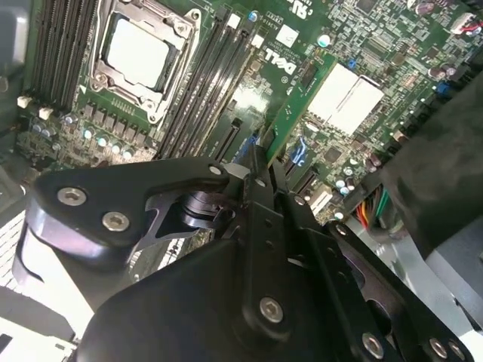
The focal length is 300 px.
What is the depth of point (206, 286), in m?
0.072
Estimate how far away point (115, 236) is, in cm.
7.0
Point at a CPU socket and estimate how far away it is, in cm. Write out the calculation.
Position in the image: (145, 43)
Edges: (93, 50), (187, 68)
Apparent size = √((187 - 93)² + (68 - 50)²) = 96 px
Actual size ≈ 8.0 cm
Distance from the camera = focal length × actual size / apparent size = 300 × 8.0 / 96 = 25.0 cm
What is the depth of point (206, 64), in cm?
23.7
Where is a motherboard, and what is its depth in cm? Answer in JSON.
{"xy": [274, 73], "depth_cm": 23.5}
